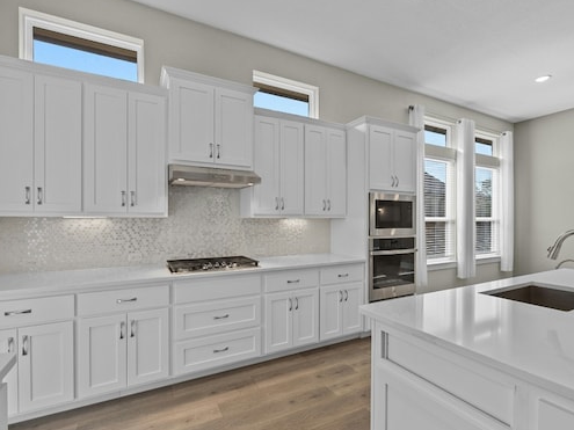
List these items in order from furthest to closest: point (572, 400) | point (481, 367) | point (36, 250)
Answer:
point (36, 250) > point (481, 367) > point (572, 400)

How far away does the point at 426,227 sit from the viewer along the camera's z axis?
4.84 meters

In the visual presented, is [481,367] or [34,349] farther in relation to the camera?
[34,349]

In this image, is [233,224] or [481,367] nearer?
[481,367]

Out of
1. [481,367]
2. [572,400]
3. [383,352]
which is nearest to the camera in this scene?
[572,400]

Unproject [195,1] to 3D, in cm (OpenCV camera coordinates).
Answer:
(-84, -196, 288)

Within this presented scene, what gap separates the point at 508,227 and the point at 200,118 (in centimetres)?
575

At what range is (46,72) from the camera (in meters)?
2.28

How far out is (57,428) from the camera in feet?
6.53

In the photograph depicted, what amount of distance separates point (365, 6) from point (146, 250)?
10.0 feet

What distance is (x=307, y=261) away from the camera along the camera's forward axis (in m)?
3.27

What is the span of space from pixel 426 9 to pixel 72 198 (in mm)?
3493

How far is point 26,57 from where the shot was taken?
254cm

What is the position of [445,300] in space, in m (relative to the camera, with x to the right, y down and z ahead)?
(0.81, 0.44, 1.56)

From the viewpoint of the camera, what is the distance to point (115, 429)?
198cm

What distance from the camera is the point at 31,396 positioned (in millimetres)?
1988

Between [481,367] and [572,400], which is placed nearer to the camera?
[572,400]

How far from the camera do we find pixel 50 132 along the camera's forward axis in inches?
89.9

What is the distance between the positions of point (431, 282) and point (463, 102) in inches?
118

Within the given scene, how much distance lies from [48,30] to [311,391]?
146 inches

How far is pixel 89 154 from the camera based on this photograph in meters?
2.41

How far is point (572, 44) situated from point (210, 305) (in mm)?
4724

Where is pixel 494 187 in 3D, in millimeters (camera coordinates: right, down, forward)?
(3925, -513, 5824)
